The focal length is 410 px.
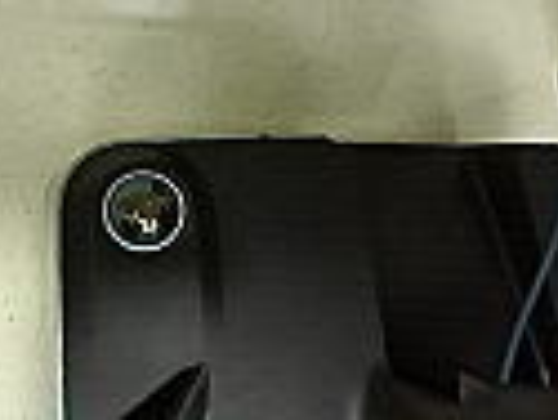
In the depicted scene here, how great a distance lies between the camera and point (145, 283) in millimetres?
269

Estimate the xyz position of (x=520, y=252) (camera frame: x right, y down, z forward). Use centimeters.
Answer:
(24.2, 4.3, 41.2)

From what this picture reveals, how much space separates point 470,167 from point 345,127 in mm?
274

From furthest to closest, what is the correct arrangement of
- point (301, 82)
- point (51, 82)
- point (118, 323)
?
point (301, 82)
point (51, 82)
point (118, 323)

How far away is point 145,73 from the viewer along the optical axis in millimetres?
574

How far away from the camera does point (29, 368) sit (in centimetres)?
48.3

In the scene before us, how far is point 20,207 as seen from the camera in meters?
0.500

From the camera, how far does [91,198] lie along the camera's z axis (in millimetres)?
263

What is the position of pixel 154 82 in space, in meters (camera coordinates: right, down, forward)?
(-0.180, -0.184, 0.577)

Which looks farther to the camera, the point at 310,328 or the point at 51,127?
the point at 51,127

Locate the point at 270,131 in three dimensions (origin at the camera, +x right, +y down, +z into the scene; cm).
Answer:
(-1.4, -12.3, 63.4)

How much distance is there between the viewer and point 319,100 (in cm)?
67.5

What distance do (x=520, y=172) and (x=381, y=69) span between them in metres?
0.388

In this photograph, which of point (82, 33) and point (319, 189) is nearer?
point (319, 189)

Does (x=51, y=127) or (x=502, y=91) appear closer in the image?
(x=51, y=127)

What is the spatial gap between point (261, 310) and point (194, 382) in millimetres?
181

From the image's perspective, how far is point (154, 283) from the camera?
27.1 centimetres

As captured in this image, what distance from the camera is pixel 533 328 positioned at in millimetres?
398

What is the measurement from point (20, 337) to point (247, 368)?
361 millimetres

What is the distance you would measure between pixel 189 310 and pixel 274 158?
5.11 inches

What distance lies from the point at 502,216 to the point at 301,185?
0.790 ft

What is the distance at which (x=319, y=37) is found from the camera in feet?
2.267

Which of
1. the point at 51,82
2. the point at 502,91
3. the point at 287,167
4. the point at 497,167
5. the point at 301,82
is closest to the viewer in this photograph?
the point at 287,167
